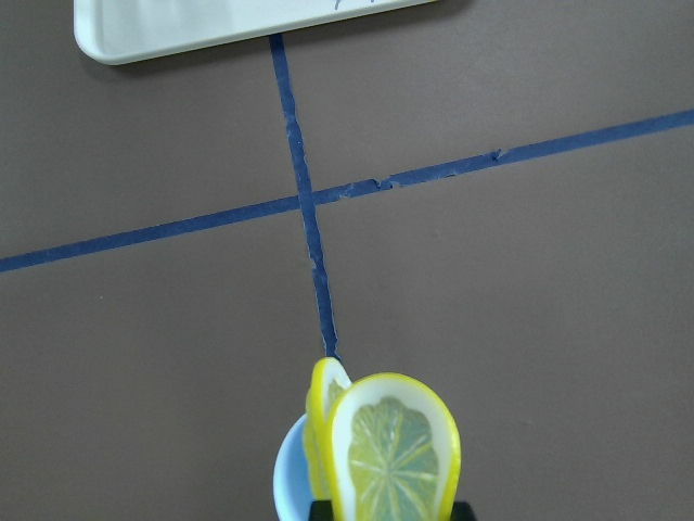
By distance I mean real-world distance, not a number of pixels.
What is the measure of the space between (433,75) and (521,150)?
0.080m

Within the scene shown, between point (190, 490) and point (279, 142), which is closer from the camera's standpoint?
point (190, 490)

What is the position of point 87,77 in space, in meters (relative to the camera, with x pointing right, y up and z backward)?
(-0.198, 0.137, -0.379)

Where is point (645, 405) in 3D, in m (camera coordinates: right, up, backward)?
(0.173, -0.085, -0.292)

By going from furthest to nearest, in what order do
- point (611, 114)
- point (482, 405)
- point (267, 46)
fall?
1. point (267, 46)
2. point (611, 114)
3. point (482, 405)

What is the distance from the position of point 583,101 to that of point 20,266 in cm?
40.5

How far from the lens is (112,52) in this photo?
376mm

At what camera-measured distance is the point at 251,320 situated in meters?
0.328

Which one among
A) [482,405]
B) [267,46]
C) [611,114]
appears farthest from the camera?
[267,46]

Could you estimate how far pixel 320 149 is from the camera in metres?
0.346

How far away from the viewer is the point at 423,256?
1.061ft

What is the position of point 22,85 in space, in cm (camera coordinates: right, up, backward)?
(-25.2, 13.4, -38.5)

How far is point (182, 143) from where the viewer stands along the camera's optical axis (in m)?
0.359

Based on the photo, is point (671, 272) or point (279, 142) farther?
point (279, 142)

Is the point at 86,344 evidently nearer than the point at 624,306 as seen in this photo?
No

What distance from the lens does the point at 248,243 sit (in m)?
0.339

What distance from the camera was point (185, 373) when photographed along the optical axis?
32.6 cm

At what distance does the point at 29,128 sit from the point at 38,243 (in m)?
0.091

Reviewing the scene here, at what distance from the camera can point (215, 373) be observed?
12.76 inches

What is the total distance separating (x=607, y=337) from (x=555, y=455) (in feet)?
0.252

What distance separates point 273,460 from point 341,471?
186 mm

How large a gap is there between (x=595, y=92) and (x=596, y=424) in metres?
0.211

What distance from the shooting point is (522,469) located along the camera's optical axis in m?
0.292
